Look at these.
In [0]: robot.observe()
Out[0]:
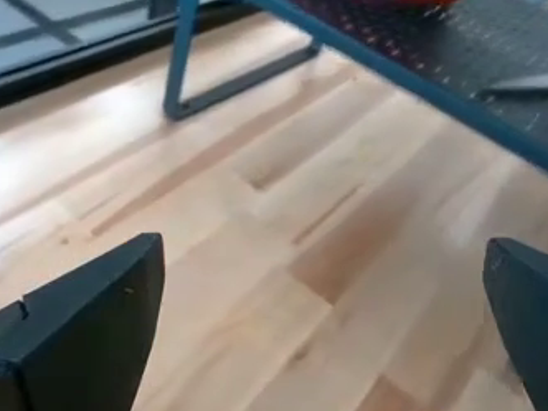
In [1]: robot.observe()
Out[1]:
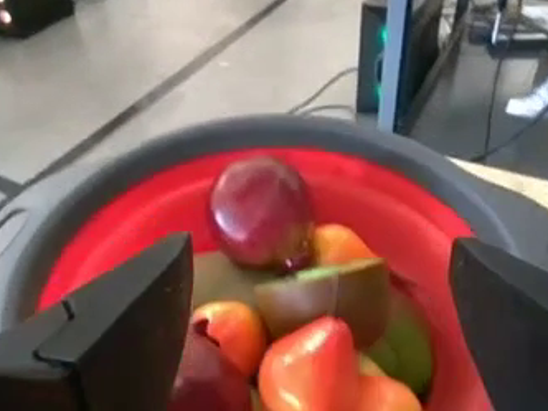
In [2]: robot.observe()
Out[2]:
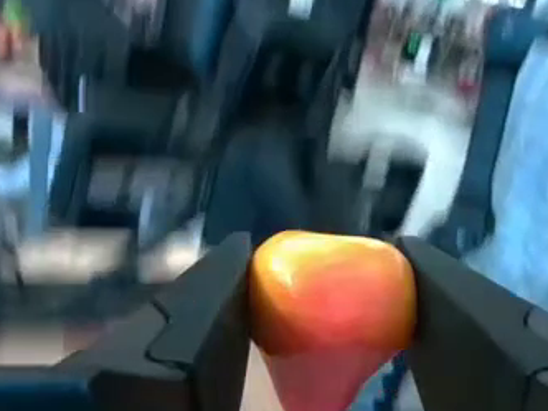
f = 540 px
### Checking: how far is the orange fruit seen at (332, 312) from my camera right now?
8.6 centimeters

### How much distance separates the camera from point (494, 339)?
6.7 centimeters

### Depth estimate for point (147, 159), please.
23.6 centimeters

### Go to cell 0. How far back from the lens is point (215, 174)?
39.1 centimeters

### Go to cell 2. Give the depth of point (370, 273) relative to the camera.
8.8 centimeters

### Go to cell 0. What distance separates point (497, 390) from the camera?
31.5 centimeters

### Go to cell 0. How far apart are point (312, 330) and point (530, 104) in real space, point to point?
17.5 centimeters

